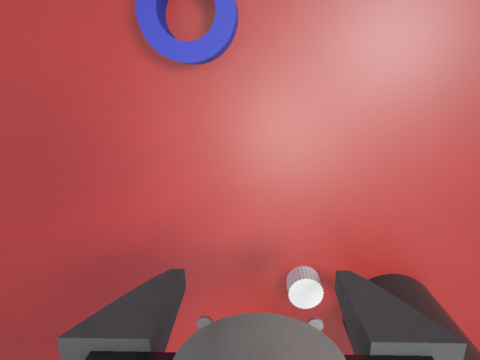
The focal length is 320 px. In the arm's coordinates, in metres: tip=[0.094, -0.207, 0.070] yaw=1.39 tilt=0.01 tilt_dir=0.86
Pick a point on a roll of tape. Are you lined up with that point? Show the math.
Roll of tape: at (187, 50)
Going straight down, the gripper lands at: (259, 221)
Gap right in the image: about -0.041 m
Gap up in the image: about 0.111 m
Image right, in the arm's axes = (cos(yaw), sin(yaw)) = (cos(1.39), sin(1.39)) = (0.180, 0.984)
Image up, in the arm's axes = (-sin(yaw), cos(yaw)) = (-0.984, 0.180)
Move = gap right * image right + gap up * image up = -0.041 * (0.180, 0.984) + 0.111 * (-0.984, 0.180) = (-0.117, -0.020) m
New position = tip + move = (0.094, -0.207) + (-0.117, -0.020) = (-0.023, -0.227) m
Length of the move = sqrt((-0.117)^2 + (-0.020)^2) = 0.119 m
Lined up (within 0.02 m)? 0.119 >= 0.02, so no
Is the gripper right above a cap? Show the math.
Cap: at (304, 287)
Going straight down, the gripper lands at: (259, 221)
Gap right in the image: about 0.032 m
Gap up in the image: about -0.042 m
Image right, in the arm's axes = (cos(yaw), sin(yaw)) = (cos(1.39), sin(1.39)) = (0.180, 0.984)
Image up, in the arm's axes = (-sin(yaw), cos(yaw)) = (-0.984, 0.180)
Move = gap right * image right + gap up * image up = 0.032 * (0.180, 0.984) + (-0.042) * (-0.984, 0.180) = (0.047, 0.024) m
New position = tip + move = (0.094, -0.207) + (0.047, 0.024) = (0.141, -0.183) m
Length of the move = sqrt(0.047^2 + 0.024^2) = 0.053 m
Lined up (within 0.02 m)? 0.053 >= 0.02, so no
